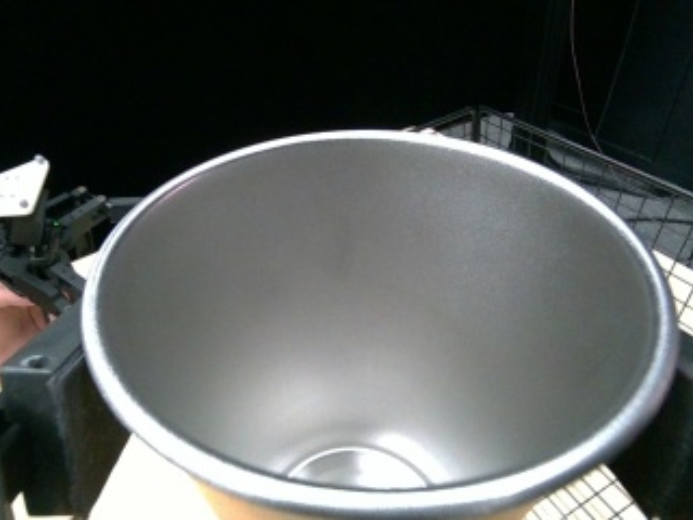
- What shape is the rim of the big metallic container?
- Round, like a circle
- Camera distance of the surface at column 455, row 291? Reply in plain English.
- Depth: 11.1 centimeters.
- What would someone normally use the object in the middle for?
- Holding a drink
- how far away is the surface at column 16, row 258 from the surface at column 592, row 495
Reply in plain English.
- 42.5 centimeters or so.
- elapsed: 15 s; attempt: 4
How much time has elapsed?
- 15 seconds
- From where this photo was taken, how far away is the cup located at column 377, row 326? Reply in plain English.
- The camera is 12.6 centimeters from the cup located at column 377, row 326.
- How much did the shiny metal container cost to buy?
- I can't tell its price from the photo.
